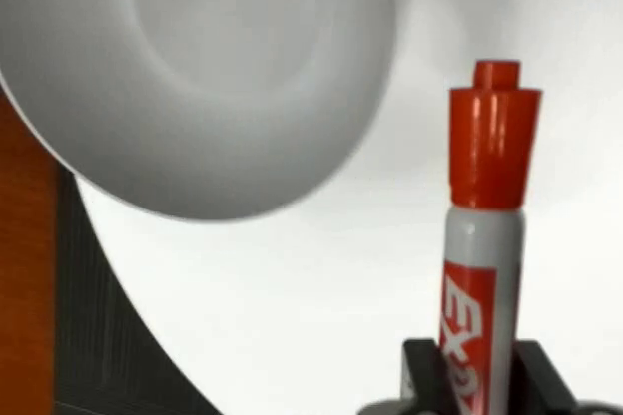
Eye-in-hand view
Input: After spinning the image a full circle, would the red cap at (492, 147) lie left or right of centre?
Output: right
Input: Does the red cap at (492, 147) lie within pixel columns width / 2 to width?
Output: yes
